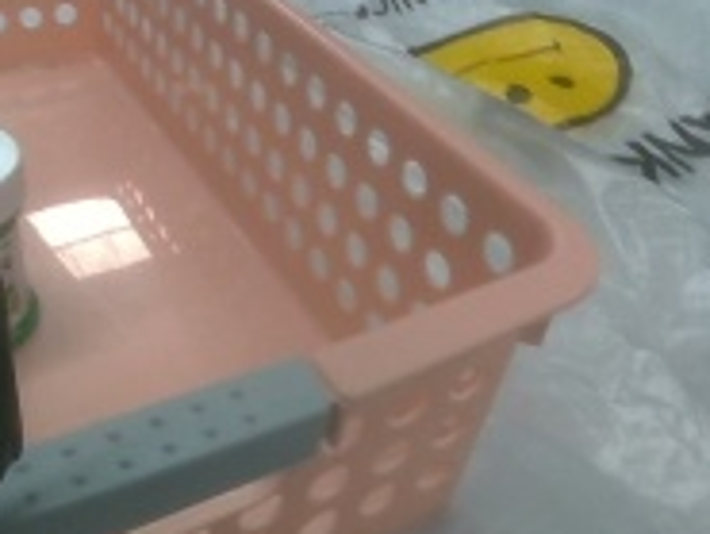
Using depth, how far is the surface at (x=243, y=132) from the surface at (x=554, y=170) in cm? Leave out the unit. 13.1
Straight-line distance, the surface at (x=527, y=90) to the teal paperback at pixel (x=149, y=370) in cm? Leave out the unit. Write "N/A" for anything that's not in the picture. N/A
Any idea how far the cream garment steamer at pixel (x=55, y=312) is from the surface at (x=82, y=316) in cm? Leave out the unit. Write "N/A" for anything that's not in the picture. N/A
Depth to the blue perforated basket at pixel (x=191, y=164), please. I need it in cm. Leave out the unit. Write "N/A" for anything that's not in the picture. N/A
